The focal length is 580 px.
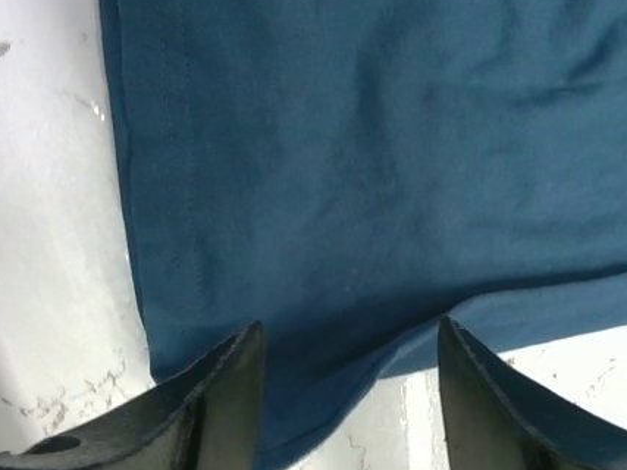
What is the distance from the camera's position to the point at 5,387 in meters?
0.197

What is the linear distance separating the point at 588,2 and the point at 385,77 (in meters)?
0.073

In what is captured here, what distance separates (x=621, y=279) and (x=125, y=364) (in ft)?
0.654

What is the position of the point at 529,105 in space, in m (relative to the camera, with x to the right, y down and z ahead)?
(0.075, -0.045, 0.197)

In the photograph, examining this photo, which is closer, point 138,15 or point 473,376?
point 473,376

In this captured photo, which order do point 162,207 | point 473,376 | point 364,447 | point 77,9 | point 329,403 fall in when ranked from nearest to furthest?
point 473,376, point 77,9, point 162,207, point 329,403, point 364,447

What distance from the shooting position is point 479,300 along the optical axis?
220 millimetres

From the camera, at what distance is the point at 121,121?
0.564ft

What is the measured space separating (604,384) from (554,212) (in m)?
0.102

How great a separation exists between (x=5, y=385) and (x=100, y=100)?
10.2 centimetres

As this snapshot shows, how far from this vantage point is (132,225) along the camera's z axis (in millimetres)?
184

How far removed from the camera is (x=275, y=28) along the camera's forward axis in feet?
0.561

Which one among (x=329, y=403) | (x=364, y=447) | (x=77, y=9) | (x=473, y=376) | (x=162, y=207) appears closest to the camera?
(x=473, y=376)

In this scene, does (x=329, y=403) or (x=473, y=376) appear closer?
(x=473, y=376)

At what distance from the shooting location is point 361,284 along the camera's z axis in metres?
0.210

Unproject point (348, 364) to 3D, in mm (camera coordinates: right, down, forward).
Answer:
(13, 49, 216)

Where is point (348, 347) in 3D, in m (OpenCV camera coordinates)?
(0.014, 0.043, 0.218)

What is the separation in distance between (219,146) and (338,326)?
0.261 ft

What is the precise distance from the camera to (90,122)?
0.172 m

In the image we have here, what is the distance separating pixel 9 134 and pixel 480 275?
0.164 metres

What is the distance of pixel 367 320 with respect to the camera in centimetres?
21.6

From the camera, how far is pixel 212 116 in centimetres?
17.7

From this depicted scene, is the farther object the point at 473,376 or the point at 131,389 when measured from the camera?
the point at 131,389
